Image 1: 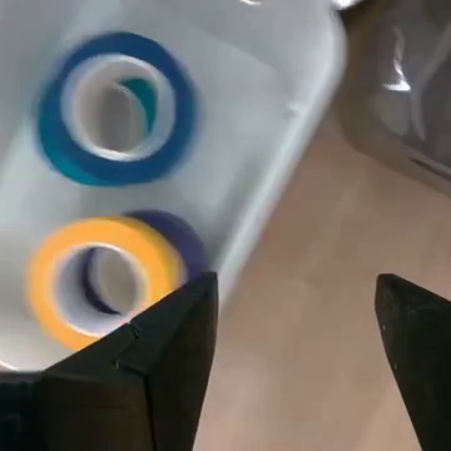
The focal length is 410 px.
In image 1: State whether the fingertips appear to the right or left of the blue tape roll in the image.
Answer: Right
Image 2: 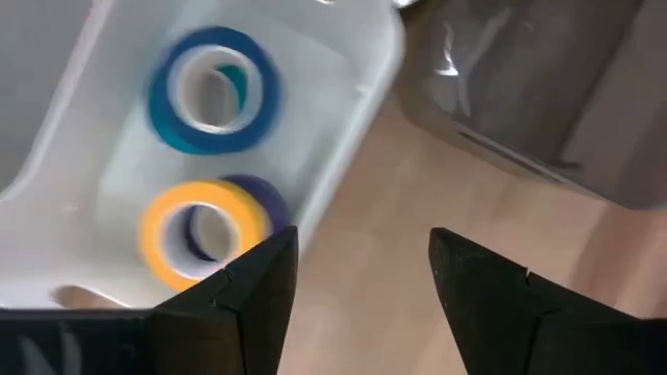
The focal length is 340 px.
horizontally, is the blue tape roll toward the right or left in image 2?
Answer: Left
